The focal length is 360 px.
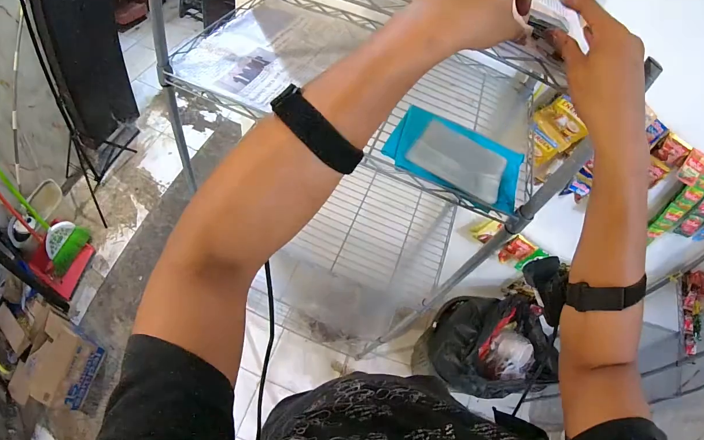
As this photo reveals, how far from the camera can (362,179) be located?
0.897 meters

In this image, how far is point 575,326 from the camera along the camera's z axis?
27.4cm

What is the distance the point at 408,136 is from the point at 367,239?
15.45 inches

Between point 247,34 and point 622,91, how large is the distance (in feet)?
1.860

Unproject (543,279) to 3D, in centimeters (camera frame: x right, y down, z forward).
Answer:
(19.8, 6.8, 33.1)

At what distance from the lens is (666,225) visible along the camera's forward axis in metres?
0.672

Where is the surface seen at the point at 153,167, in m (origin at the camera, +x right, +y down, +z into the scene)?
(-1.101, -0.251, 1.728)

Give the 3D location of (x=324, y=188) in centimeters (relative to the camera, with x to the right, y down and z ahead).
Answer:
(-1.9, -2.1, 24.2)

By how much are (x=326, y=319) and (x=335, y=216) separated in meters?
0.607

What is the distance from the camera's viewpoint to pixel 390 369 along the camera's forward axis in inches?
55.49

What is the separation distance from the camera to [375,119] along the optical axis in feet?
0.753

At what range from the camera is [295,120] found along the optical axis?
221 mm

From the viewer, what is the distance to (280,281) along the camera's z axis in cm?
117.0

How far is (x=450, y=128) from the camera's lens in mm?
478

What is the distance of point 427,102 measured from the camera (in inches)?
20.82

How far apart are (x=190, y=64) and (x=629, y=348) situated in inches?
26.76
